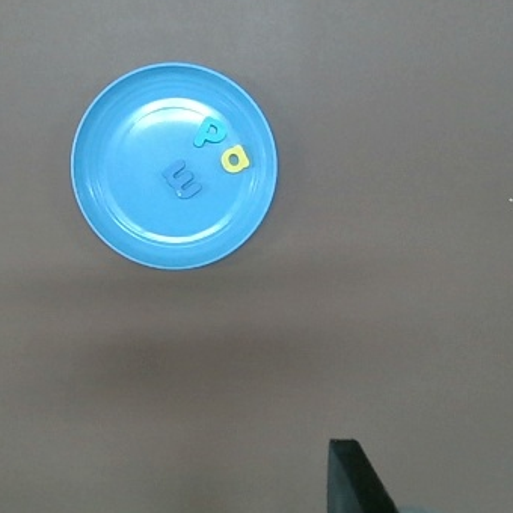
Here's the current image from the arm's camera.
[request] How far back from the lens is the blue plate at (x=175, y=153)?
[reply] About 57.6 centimeters.
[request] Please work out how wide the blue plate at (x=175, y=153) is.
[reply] Somewhere near 19.7 centimeters.
